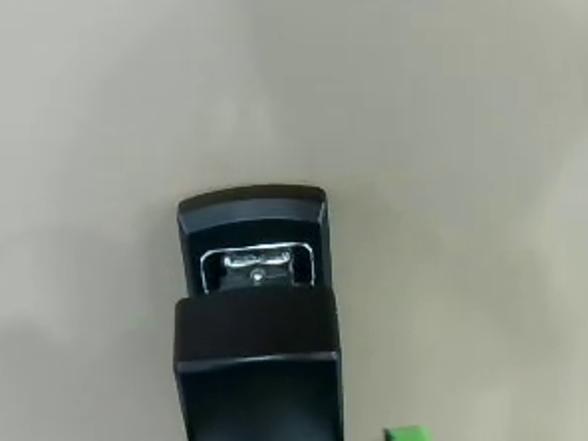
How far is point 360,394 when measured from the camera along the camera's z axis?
0.582ft

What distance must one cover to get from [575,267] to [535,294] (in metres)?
0.012

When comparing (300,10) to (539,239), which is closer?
(300,10)

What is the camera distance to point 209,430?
11.7 cm

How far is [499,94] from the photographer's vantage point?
15.3 cm

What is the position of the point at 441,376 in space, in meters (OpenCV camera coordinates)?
(0.038, 0.039, 0.177)

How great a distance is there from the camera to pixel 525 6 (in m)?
0.146

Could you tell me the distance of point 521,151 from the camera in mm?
158

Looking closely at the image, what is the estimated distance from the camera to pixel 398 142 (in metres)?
0.156

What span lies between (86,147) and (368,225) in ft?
0.212

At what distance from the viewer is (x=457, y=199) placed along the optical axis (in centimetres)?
16.1

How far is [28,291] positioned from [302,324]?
0.259 feet

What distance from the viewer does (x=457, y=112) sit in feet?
0.505

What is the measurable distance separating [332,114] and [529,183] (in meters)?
0.048

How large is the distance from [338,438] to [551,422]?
0.091m

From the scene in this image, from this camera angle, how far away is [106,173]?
6.07 inches

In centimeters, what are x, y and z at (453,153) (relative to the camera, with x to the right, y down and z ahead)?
(3.5, -1.5, 15.7)

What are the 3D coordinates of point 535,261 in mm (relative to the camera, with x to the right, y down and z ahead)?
(58, 9, 167)

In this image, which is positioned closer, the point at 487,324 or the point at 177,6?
the point at 177,6

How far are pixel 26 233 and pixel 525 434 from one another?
14.0cm

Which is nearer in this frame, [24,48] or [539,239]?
[24,48]
